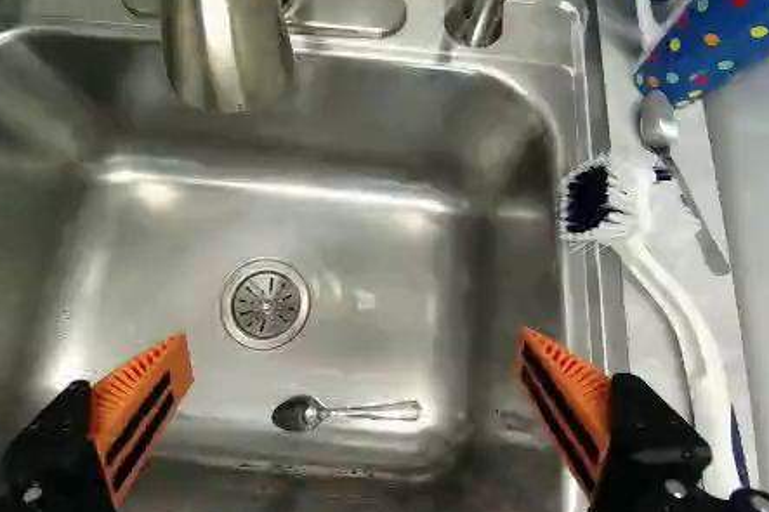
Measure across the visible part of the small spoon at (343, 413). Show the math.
Actual size ≈ 16.9 cm
Opposite edges: (273, 413), (419, 413)
Apparent size = 419 − 273 = 146 px
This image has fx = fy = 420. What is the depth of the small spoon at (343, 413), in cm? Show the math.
Depth = focal length × actual size ÷ apparent size = 420 × 16.9 ÷ 146 = 48.6 cm
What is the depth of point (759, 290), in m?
0.325
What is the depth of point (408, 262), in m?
0.531
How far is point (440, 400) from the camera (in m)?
0.478
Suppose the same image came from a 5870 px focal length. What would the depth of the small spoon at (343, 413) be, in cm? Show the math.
Depth = focal length × actual size ÷ apparent size = 5870 × 16.9 ÷ 146 = 679.5 cm
